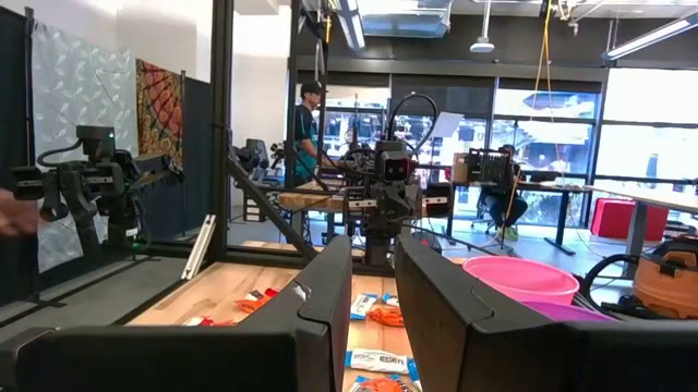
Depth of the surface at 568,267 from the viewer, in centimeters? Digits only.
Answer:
356.5
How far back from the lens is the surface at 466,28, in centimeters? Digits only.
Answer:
417.4
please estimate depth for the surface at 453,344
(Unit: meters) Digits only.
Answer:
0.067
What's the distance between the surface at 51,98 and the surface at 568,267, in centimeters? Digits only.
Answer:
453.8
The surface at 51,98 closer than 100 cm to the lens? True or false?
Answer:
False.
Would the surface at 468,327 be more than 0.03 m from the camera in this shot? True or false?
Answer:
True.
